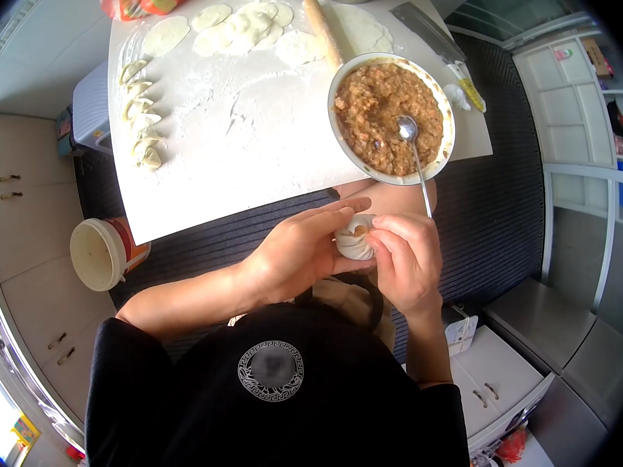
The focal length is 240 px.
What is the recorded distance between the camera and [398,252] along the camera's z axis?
7.96 inches

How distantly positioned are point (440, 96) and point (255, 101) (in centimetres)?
32.1

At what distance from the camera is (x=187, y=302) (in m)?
0.213

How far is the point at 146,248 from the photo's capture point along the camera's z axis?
93.1cm

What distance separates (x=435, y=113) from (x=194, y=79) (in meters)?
0.430

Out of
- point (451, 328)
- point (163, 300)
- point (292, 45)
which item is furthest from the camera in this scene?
point (451, 328)

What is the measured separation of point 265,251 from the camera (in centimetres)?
19.6

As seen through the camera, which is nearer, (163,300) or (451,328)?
(163,300)

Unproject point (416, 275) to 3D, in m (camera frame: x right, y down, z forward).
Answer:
(0.095, 0.037, 0.199)

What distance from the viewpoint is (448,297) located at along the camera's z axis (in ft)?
4.069

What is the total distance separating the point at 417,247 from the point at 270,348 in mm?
163

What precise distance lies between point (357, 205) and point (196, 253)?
1.029m

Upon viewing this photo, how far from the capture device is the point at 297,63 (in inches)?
13.65

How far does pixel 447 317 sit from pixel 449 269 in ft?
0.998

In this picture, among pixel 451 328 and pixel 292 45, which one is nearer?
pixel 292 45

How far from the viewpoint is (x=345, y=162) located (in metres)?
0.393

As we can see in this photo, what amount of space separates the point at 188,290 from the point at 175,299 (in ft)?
0.071

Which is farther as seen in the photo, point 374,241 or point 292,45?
point 292,45

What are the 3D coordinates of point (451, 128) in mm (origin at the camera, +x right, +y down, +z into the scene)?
(241, -179, 329)

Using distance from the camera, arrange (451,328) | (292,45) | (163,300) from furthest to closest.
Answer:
(451,328), (292,45), (163,300)

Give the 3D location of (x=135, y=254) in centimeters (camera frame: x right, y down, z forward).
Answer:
(-76.9, 9.1, 84.3)

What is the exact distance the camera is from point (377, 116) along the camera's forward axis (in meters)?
0.339

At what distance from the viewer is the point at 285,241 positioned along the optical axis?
0.195 metres
